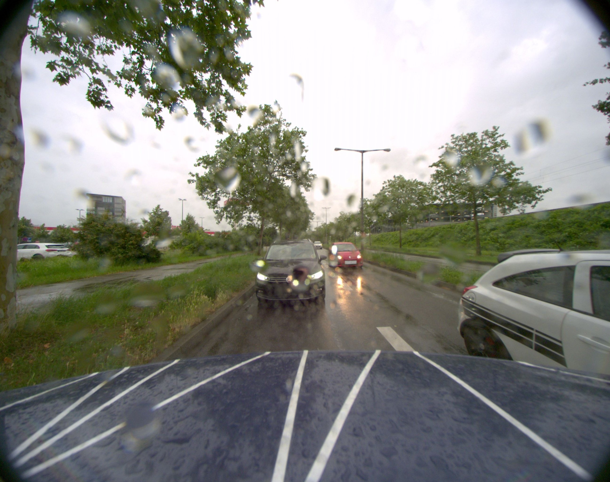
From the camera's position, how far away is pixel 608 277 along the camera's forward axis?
1.55m

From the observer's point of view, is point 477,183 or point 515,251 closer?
point 477,183

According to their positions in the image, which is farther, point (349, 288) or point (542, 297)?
point (349, 288)

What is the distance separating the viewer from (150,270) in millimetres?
13259

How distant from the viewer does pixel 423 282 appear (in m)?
7.84

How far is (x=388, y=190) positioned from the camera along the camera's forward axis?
114 feet

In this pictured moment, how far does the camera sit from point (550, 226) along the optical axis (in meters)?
25.5

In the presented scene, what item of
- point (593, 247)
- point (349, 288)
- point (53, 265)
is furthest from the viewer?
point (593, 247)

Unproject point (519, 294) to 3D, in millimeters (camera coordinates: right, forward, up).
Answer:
(2166, 2174, -520)

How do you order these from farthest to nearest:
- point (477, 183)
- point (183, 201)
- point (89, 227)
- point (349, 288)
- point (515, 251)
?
point (183, 201) > point (515, 251) > point (477, 183) > point (89, 227) > point (349, 288)

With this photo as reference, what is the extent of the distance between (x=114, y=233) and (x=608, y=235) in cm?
4008

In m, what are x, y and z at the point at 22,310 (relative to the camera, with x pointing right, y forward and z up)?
(-3.34, 2.52, -0.79)

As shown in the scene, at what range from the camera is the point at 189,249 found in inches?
829

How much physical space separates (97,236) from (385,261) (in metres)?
16.8

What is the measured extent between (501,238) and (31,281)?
139 ft

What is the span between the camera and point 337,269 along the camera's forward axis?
12.3 metres

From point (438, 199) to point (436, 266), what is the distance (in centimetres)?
1633

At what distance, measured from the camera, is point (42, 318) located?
3201 mm

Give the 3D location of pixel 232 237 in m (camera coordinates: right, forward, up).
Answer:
(-10.34, 30.06, 0.81)

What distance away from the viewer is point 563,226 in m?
24.5

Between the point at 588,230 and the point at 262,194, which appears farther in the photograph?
the point at 588,230

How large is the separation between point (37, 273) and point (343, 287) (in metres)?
13.0

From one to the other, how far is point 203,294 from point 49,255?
58.0 feet
